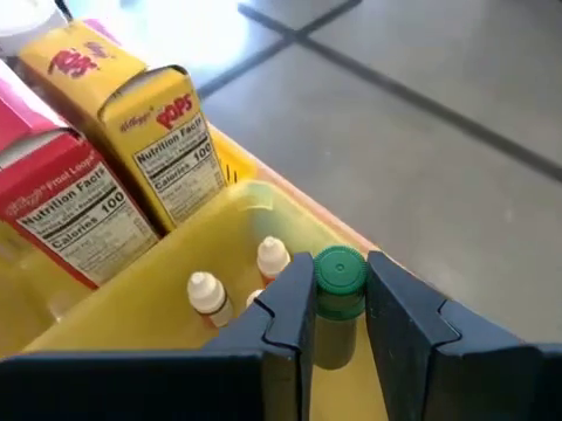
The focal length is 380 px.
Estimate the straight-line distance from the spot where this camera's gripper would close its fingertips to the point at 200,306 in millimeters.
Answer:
110

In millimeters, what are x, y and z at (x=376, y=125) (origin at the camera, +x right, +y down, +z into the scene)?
(381, -338, 1483)

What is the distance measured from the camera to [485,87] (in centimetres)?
156.6

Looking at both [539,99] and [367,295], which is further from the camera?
[539,99]

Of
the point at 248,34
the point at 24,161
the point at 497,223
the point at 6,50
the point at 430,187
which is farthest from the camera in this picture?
the point at 248,34

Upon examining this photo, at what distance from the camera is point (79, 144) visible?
14.2 centimetres

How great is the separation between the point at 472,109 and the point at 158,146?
162.0 centimetres

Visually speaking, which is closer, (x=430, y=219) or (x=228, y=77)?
(x=430, y=219)

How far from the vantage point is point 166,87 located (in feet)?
0.50

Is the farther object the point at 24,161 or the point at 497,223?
the point at 497,223

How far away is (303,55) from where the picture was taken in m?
1.80

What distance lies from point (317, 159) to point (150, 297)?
1255mm

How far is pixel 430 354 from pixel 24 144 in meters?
0.14

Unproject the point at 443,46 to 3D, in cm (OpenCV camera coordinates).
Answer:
(77.9, -79.0, 175.2)

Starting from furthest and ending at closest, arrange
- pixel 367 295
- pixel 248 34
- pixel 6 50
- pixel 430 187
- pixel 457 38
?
pixel 248 34
pixel 457 38
pixel 430 187
pixel 6 50
pixel 367 295

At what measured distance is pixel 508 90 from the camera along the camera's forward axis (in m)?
1.54

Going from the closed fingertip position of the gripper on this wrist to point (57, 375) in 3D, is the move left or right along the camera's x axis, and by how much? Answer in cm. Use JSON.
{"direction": "left", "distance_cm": 3.9}

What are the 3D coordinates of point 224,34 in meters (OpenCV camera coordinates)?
(-0.288, -0.906, 1.965)

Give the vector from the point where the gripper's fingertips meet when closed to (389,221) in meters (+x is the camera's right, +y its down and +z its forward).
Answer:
(0.338, 0.018, 1.115)

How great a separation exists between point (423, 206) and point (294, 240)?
1.16 metres

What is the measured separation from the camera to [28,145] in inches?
5.35

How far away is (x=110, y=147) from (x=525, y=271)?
123.9 cm

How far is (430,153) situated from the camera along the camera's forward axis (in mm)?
1378

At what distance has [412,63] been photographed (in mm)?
1697

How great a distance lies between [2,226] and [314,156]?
123.8cm

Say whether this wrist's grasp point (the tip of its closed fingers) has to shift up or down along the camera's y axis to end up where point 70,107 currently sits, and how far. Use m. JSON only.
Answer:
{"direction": "up", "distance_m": 0.058}

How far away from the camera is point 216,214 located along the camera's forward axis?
194 mm
